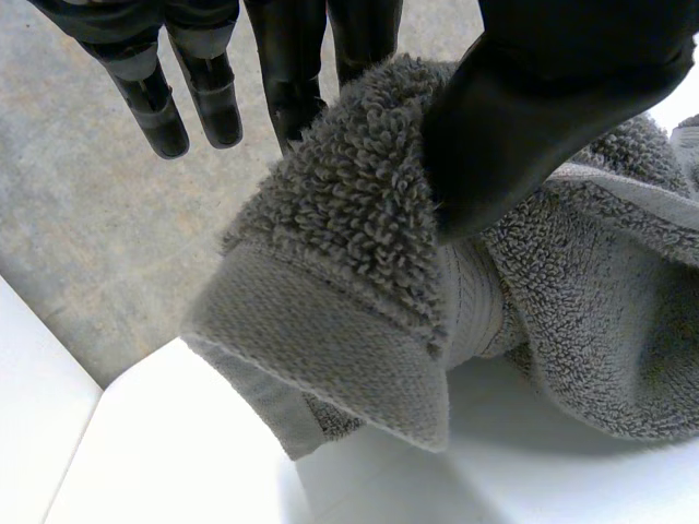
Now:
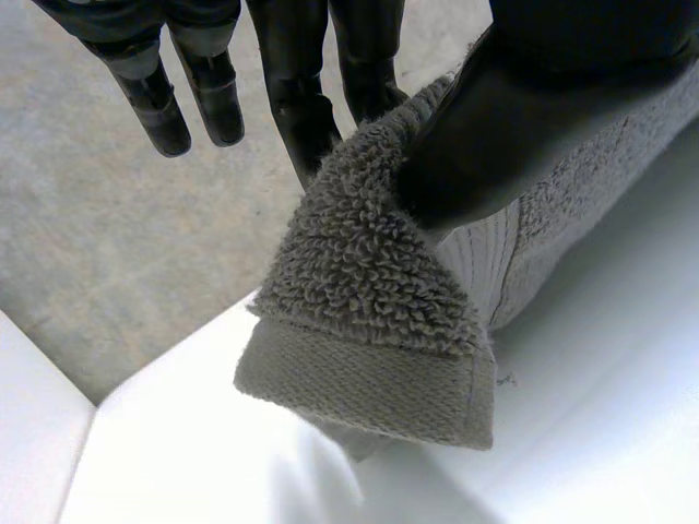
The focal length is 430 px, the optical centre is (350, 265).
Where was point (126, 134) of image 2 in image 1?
[136, 144]
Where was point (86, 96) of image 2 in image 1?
[102, 109]
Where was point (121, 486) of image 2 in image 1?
[114, 459]
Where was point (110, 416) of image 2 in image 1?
[113, 399]
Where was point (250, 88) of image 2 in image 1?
[251, 102]
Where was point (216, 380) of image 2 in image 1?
[207, 371]
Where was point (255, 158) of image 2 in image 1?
[254, 167]
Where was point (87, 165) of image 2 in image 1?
[101, 171]
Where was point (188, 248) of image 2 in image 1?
[190, 249]
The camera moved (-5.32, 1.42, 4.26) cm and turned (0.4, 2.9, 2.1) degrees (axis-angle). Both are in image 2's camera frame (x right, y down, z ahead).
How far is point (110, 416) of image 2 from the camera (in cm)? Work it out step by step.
In image 1: (113, 399)
Lens distortion: small
With the camera's turn undone = (113, 399) rotated by (-0.4, -2.9, -2.1) degrees = (89, 416)
Shift in x = 89 - 110 = -21 px
Pixels from centre = 89 - 350 = -261 px
Depth = (focal length · move right - pixels from centre · move ahead) / shift = (430 · (-5.32) - (-261) · 4.26) / (-21) = (-2287.6 - (-1111.86)) / (-21) = -1175.74 / (-21) = 56.0 cm
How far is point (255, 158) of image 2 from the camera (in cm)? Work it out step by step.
In image 1: (254, 167)
Lens distortion: small
With the camera's turn undone = (254, 167) rotated by (-0.4, -2.9, -2.1) degrees = (228, 173)
Shift in x = 228 - 255 = -27 px
Pixels from centre = 228 - 350 = -122 px
Depth = (focal length · move right - pixels from centre · move ahead) / shift = (430 · (-5.32) - (-122) · 4.26) / (-27) = (-2287.6 - (-519.72)) / (-27) = -1767.88 / (-27) = 65.5 cm
